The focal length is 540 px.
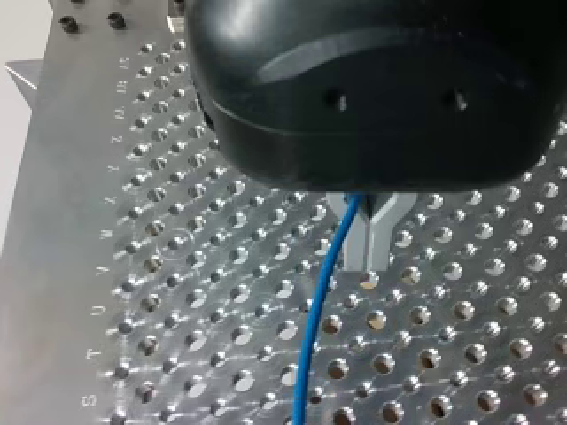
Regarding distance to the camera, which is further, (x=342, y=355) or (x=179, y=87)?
(x=179, y=87)

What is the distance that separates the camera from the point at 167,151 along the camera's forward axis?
29.7 cm

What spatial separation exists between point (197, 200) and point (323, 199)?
2.52 inches

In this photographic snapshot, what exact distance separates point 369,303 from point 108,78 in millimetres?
205

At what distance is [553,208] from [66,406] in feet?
0.79

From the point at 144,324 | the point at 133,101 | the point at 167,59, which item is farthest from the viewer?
the point at 167,59

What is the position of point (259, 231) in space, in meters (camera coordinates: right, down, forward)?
(-0.012, 0.009, 0.267)

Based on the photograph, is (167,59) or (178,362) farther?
(167,59)

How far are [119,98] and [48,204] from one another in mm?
77

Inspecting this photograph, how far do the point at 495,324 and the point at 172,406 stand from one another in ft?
0.47

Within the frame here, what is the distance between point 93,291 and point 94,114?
111 millimetres

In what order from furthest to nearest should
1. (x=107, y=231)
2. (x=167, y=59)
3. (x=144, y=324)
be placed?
(x=167, y=59) > (x=107, y=231) > (x=144, y=324)

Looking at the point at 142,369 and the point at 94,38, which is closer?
the point at 142,369

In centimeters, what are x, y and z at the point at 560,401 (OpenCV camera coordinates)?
(11.4, 7.8, 21.4)

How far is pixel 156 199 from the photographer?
0.931 feet

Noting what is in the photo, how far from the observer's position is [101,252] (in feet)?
0.87

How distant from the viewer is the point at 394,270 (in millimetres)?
250

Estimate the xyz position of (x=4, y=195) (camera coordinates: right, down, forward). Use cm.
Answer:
(-14.7, -0.9, 29.9)

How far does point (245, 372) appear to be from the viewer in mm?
229

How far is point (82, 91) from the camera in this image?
32.5cm

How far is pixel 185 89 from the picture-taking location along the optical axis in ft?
1.05

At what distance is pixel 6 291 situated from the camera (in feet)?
0.84

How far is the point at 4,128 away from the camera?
12.88 inches
